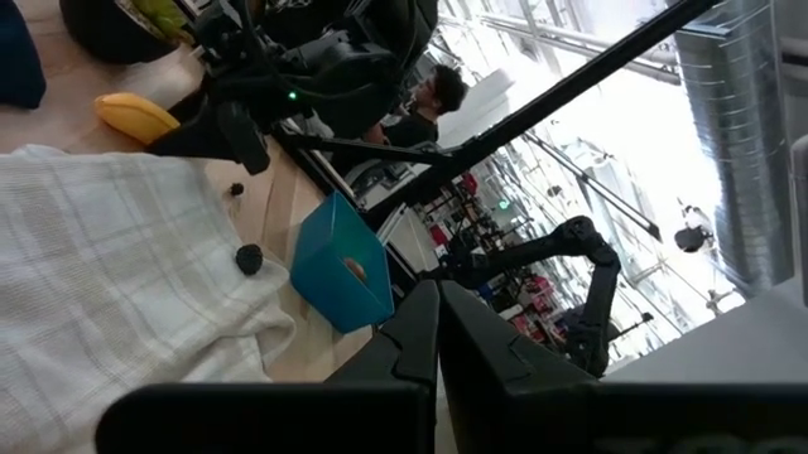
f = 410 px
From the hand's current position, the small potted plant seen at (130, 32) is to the left.
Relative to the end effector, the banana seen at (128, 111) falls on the left.
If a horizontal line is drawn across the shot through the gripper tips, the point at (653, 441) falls below it.
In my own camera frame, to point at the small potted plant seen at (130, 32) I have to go up.
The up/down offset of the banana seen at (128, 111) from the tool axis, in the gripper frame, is 0.033 m up.
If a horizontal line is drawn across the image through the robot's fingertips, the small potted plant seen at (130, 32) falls above it.
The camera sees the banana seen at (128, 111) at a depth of 0.355 m.
